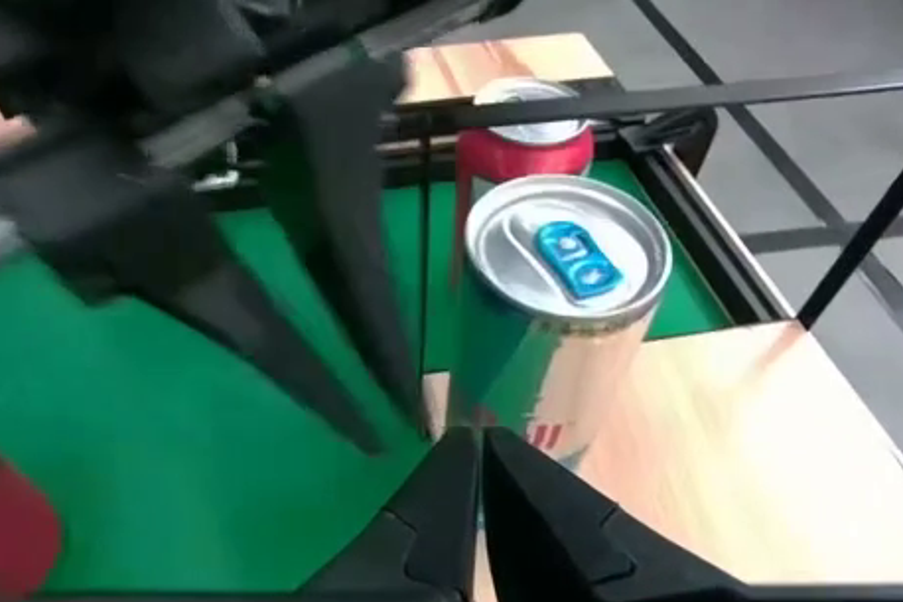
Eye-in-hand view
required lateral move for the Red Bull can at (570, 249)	Right
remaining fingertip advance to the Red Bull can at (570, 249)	63 millimeters
